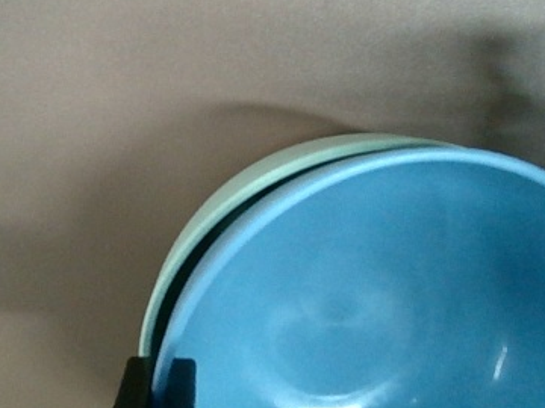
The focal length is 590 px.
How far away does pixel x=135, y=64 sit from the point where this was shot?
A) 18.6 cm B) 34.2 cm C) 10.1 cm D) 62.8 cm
A
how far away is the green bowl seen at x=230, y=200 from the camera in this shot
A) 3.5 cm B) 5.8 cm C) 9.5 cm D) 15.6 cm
D
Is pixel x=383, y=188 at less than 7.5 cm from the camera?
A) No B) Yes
A
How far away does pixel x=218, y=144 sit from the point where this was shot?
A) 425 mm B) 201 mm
B
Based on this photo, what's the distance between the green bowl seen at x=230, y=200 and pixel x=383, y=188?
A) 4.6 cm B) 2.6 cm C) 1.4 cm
A
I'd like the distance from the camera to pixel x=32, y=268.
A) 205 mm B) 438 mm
A
